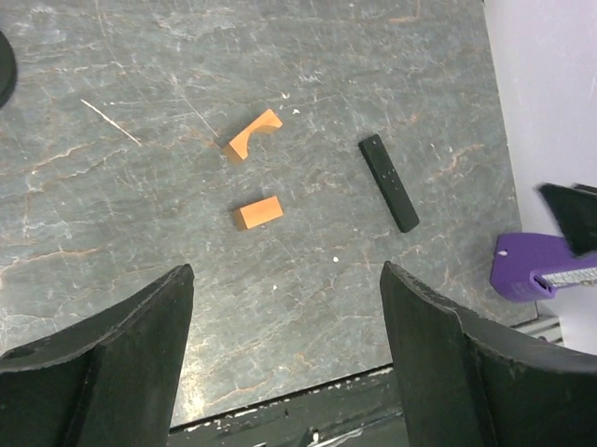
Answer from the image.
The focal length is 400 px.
farther object (the spot at pixel x=261, y=289 | the spot at pixel x=73, y=231)	The spot at pixel x=261, y=289
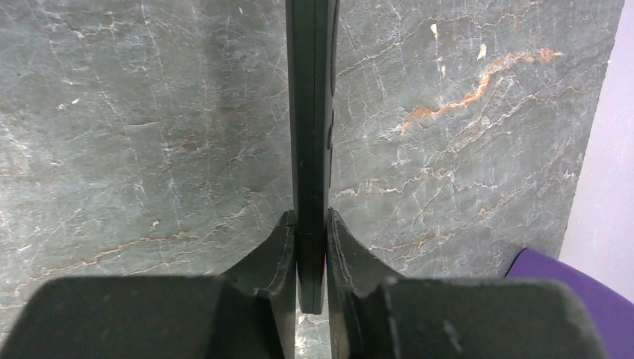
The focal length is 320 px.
farther object (the spot at pixel x=563, y=210 | the spot at pixel x=522, y=106)	The spot at pixel x=563, y=210
